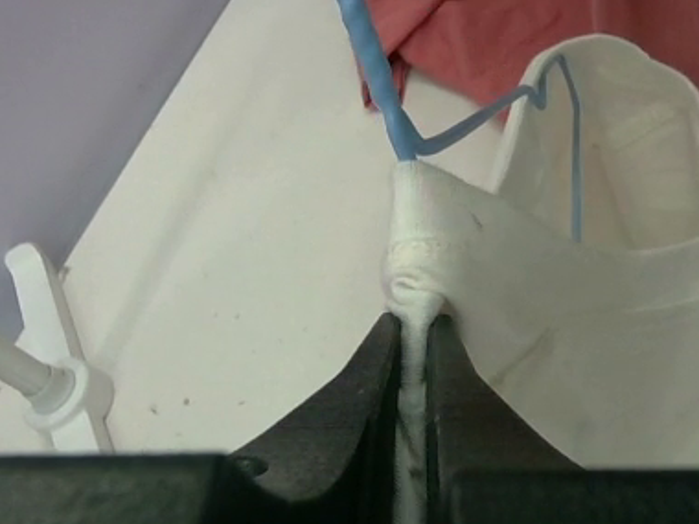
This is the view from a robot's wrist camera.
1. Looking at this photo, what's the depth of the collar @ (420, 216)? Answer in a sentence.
The collar @ (420, 216) has a depth from the camera of 15.0 cm.
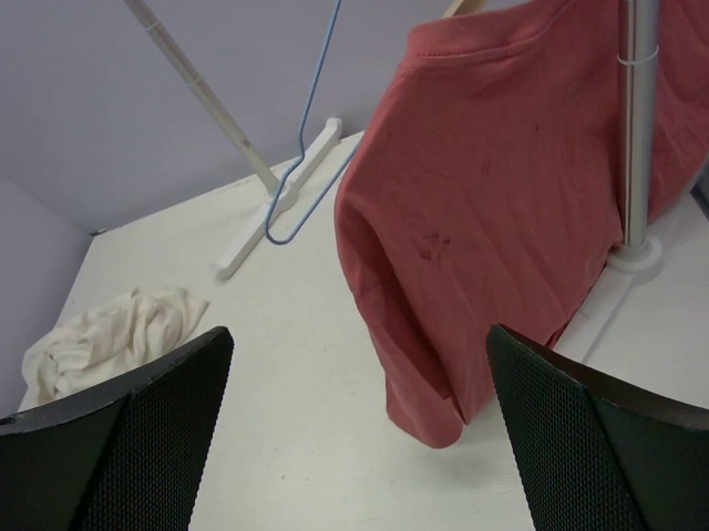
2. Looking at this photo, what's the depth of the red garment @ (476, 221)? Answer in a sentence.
The red garment @ (476, 221) has a depth from the camera of 30.6 cm.
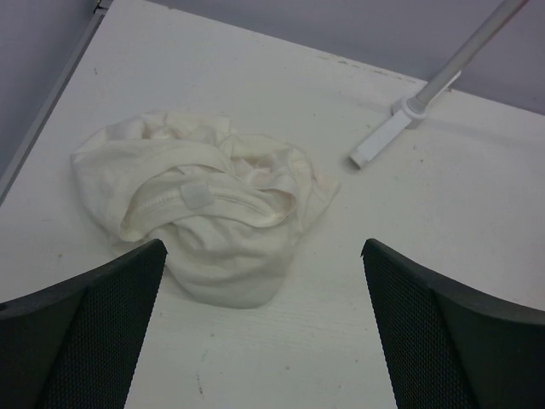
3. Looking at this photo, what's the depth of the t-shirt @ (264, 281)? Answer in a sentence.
The t-shirt @ (264, 281) has a depth from the camera of 37.7 cm.
